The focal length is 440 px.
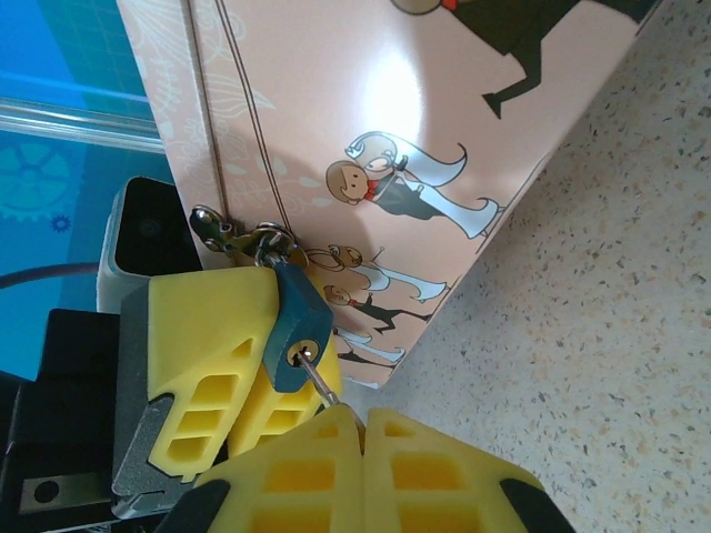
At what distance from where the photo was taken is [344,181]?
98mm

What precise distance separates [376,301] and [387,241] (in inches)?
1.13

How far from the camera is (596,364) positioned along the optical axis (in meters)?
0.17

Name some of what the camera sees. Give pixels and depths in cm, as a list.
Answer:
- pink tin (444, 112): 7.7 cm

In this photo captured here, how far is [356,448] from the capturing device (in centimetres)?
7.4

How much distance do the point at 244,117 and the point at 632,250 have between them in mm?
141

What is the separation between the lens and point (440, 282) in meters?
0.12

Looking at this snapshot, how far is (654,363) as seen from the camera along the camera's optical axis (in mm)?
143

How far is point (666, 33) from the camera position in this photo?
0.491ft

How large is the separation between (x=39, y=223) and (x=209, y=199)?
76.2 centimetres

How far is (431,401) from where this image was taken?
0.975 ft

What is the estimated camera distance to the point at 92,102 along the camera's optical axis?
27.90 inches

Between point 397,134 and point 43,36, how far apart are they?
0.72 metres

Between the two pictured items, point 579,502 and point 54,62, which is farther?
point 54,62

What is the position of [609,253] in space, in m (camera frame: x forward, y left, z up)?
(0.165, -0.096, 0.007)

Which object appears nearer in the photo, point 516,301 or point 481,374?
point 516,301

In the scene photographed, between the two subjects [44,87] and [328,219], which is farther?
[44,87]

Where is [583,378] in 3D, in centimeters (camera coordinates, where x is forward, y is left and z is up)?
(17.1, -9.0, -4.2)
